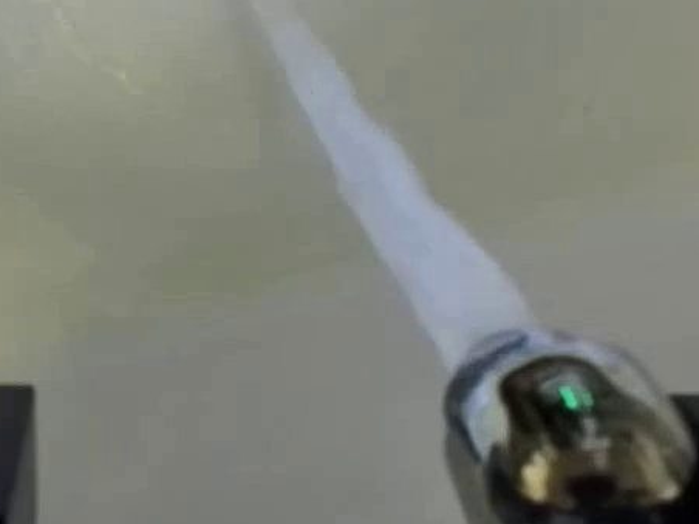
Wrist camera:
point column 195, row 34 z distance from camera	48.5 cm
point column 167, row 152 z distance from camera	50.2 cm
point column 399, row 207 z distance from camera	53.9 cm
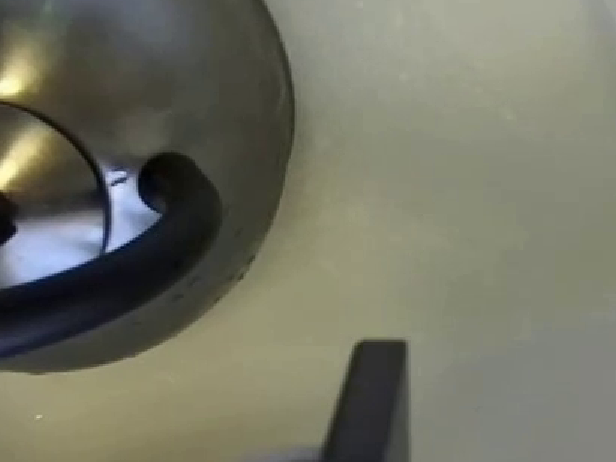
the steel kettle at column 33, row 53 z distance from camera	40.3 cm
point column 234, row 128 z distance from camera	44.4 cm
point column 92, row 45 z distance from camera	41.0 cm
